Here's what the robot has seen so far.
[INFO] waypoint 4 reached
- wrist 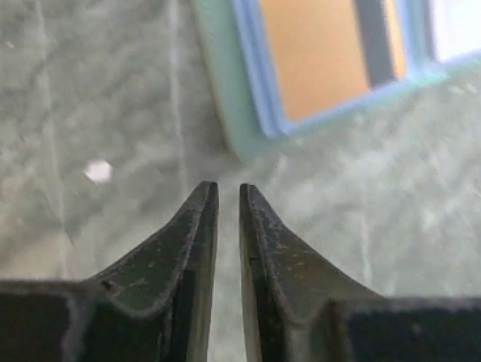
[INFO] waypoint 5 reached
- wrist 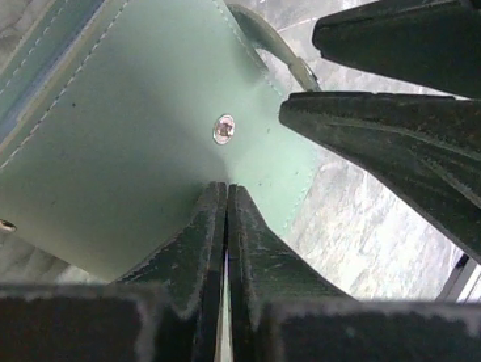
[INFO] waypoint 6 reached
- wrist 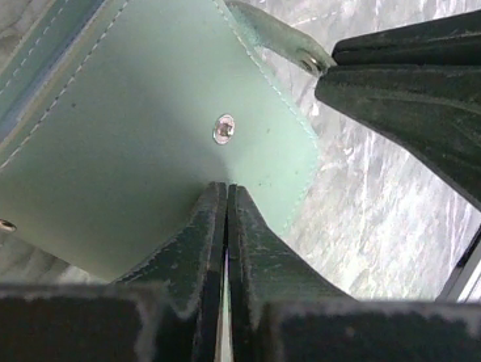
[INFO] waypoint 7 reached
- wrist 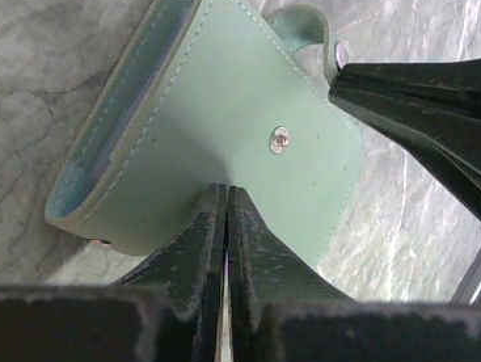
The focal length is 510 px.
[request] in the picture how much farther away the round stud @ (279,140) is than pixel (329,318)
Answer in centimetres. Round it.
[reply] 13 centimetres
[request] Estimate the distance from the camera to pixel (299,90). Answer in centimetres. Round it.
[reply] 17 centimetres
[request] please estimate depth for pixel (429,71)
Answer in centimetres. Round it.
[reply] 13 centimetres
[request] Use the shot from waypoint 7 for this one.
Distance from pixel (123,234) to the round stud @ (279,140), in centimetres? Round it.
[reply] 6 centimetres
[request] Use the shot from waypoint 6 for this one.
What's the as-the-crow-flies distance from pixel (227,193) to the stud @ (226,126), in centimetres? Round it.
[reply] 2 centimetres
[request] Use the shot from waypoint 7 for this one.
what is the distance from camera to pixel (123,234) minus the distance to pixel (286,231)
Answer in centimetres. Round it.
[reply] -4 centimetres
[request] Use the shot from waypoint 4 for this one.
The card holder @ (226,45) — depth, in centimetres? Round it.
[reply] 16 centimetres
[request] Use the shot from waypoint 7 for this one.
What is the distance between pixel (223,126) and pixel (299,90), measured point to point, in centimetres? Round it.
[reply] 3 centimetres
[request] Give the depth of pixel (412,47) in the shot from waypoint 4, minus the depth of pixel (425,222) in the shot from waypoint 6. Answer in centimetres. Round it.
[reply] -14 centimetres
